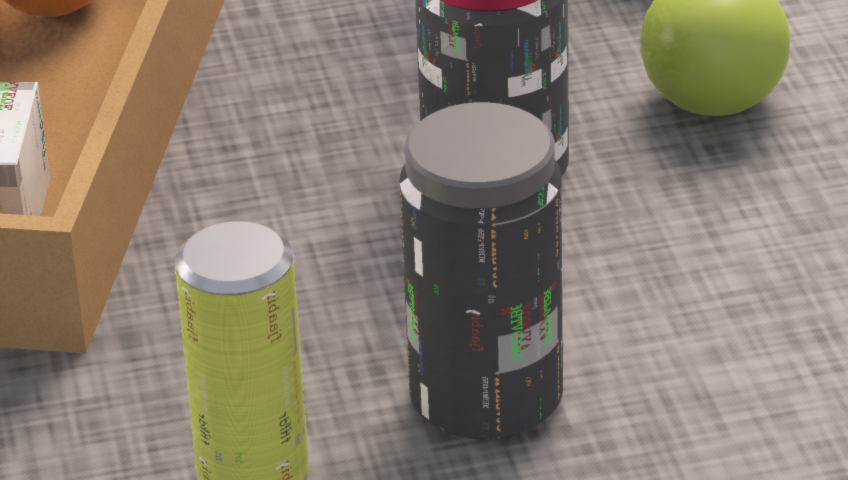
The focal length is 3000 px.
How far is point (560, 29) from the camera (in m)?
1.55
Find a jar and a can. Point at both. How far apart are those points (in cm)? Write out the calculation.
Jar: at (483, 270), depth ≈ 137.3 cm
Can: at (242, 353), depth ≈ 134.4 cm
Gap in the image plane ≈ 11.4 cm
Depth gap = 137.3 - 134.4 = 2.9 cm
Total distance = √(gap in the image plane² + depth gap²) = √(11.4² + 2.9²) = 11.8 cm
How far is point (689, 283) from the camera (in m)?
1.53
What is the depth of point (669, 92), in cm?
163.3
